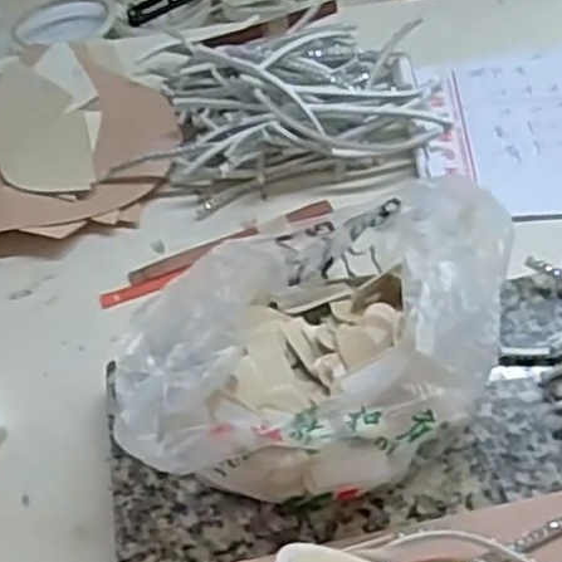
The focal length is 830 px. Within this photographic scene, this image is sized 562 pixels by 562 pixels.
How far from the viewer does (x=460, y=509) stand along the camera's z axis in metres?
0.371

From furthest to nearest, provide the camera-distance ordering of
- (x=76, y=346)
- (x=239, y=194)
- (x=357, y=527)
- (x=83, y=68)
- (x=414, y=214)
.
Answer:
(x=83, y=68)
(x=239, y=194)
(x=76, y=346)
(x=414, y=214)
(x=357, y=527)

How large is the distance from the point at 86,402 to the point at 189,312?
9.3 centimetres

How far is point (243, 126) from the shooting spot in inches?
20.92

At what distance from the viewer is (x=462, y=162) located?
0.535m

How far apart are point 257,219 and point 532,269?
17.2cm

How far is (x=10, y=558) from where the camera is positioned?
1.304 feet

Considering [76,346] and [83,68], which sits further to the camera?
[83,68]

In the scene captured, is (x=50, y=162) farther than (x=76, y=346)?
Yes

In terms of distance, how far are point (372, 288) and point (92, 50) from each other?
342 mm

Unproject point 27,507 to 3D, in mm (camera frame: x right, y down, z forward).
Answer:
(-125, 112, 414)

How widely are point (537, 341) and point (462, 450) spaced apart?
0.253 ft

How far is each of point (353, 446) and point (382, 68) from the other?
12.57 inches

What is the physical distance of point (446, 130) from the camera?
0.553 m

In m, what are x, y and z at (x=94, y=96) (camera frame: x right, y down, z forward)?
(-0.131, -0.130, 0.583)

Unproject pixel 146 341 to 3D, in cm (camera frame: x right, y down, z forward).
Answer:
(-6.3, 2.8, 39.2)

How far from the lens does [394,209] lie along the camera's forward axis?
0.417 m

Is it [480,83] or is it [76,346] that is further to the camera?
[480,83]

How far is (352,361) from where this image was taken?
0.383 metres

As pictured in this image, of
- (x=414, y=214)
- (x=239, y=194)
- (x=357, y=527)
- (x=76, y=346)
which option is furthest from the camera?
(x=239, y=194)

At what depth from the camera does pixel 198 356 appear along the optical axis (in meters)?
0.372

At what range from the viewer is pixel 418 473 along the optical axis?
0.382 meters

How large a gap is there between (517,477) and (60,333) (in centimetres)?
26.1
